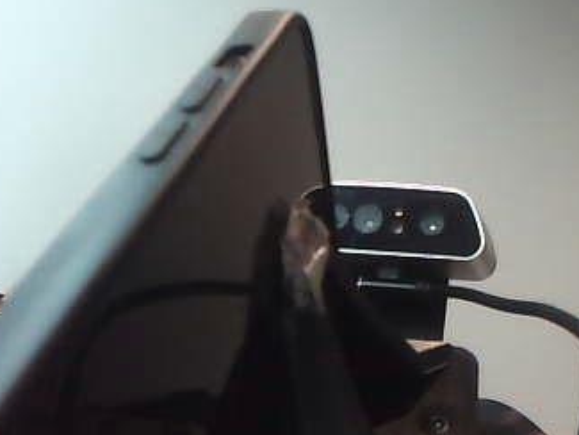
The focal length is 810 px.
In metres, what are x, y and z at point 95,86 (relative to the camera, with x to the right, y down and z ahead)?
(-0.407, -0.277, 1.743)

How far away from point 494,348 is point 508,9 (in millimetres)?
740

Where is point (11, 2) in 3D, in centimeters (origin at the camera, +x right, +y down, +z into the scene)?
(-57.4, -44.7, 173.0)

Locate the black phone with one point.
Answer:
(157, 355)

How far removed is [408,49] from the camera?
1728mm

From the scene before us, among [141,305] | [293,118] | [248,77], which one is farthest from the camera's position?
[293,118]

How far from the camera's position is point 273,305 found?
0.153 meters

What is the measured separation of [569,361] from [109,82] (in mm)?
1159

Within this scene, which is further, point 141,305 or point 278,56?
point 278,56

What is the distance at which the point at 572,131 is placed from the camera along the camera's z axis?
1736mm

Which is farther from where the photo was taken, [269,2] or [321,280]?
[269,2]

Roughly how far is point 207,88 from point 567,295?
1767 mm

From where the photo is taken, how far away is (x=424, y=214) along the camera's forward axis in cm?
26.8

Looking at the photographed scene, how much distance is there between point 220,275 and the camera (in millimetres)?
124

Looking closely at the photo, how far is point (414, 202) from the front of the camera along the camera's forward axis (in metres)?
0.269

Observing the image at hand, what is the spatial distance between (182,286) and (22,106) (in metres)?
1.742

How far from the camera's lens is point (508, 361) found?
68.53 inches

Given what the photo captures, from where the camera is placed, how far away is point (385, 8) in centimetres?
172.2
